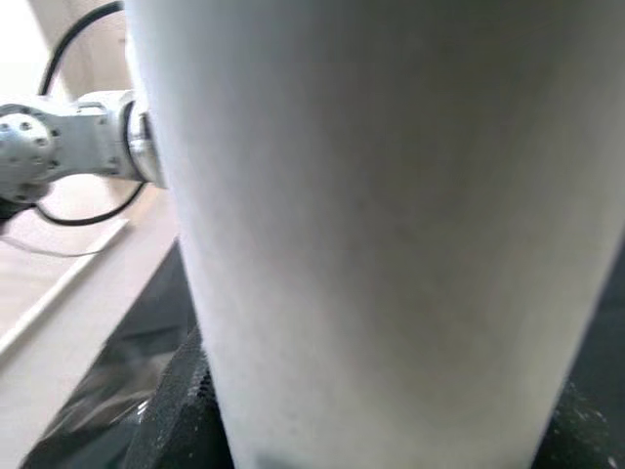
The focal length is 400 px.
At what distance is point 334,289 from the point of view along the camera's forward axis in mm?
49

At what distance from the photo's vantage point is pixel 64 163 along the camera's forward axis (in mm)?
270

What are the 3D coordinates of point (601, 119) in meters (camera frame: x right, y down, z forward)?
(0.030, -0.012, 0.042)

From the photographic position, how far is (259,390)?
60 millimetres

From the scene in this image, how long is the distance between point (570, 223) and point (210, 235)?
0.045 meters

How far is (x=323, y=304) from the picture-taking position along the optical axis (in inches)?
1.97

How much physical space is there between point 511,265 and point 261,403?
0.042 m

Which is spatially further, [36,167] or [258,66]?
[36,167]

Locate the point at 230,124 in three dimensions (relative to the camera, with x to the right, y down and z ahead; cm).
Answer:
(-1.0, -1.2, 4.5)

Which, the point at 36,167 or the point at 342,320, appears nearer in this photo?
the point at 342,320

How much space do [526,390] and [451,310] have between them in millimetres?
22

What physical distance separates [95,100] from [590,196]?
1.001 ft

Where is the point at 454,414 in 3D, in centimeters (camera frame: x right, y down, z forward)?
(2.0, 2.6, 5.6)

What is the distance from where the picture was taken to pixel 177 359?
0.233 feet

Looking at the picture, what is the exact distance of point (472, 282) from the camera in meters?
0.047

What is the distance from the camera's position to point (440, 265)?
46mm

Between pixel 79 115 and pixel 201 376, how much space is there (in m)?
0.252

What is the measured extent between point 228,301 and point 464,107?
39 mm

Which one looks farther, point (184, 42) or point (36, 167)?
point (36, 167)

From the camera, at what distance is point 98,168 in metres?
0.278

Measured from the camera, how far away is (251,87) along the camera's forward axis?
43 mm
